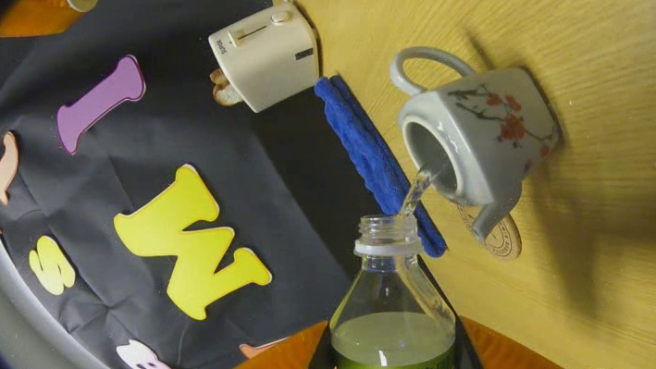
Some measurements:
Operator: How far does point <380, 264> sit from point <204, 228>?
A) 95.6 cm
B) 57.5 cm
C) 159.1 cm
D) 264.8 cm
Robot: B
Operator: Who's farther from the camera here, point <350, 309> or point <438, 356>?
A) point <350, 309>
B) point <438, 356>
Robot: A
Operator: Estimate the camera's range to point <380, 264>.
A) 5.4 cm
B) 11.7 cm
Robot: B
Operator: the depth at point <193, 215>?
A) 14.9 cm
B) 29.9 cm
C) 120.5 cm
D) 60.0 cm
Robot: D
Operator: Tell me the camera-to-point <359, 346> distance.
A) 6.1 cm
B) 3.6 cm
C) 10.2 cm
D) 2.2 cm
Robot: C
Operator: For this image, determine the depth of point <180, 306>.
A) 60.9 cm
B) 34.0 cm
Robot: A
